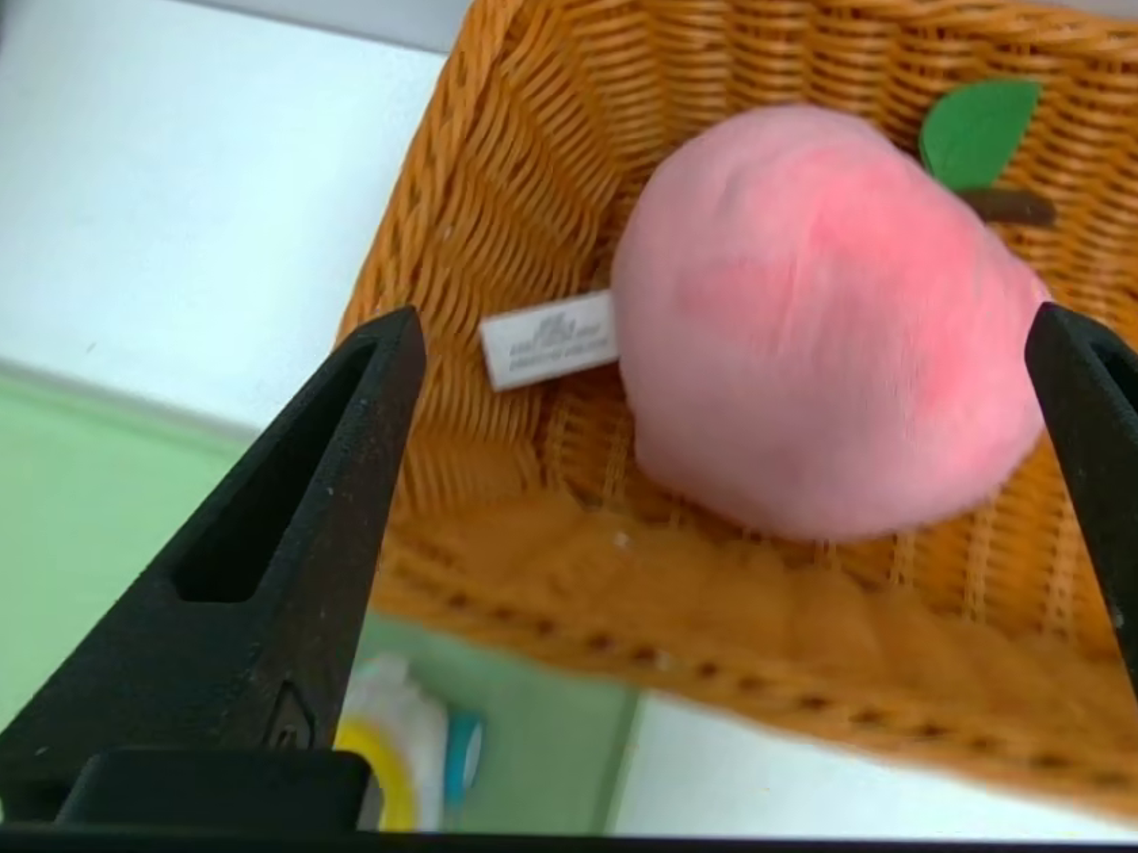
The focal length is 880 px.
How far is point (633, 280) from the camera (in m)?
0.240
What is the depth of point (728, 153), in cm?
22.8
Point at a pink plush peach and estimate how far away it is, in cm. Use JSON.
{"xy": [816, 325], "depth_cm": 20.6}
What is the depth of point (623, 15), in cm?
26.9
